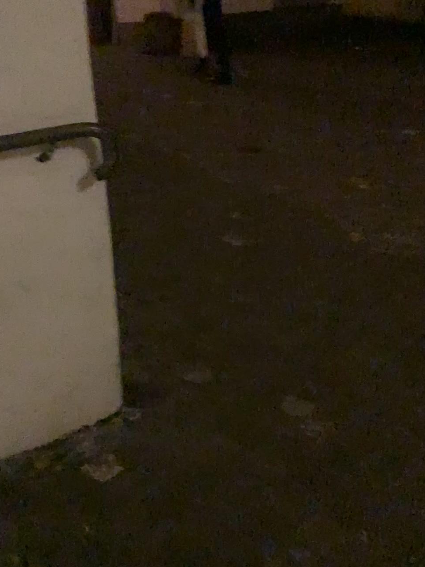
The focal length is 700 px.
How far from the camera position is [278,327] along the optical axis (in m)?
2.50

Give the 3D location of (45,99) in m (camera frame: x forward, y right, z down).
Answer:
(1.59, -0.39, -0.42)

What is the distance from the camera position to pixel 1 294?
1.74 meters

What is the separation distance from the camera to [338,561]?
1589mm

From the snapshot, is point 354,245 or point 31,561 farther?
point 354,245

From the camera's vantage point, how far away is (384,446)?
1.93 metres

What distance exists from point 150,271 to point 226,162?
1.65 meters

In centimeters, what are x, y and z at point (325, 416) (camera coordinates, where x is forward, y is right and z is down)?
(205, 32, 38)

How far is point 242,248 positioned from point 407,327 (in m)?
0.90

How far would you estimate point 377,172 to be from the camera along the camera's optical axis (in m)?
4.20

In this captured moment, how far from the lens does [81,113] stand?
1.63m

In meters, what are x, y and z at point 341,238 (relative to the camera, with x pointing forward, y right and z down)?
(3.28, 0.60, -0.21)

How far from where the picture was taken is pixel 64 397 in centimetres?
194

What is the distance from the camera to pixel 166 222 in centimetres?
343

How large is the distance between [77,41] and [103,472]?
3.58ft

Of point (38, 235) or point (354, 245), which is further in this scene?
point (354, 245)

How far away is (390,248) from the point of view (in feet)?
10.5

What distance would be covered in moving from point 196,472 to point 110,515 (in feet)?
0.84

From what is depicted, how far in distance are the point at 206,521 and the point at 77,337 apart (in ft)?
1.92

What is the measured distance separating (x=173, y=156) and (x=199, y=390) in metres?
2.59
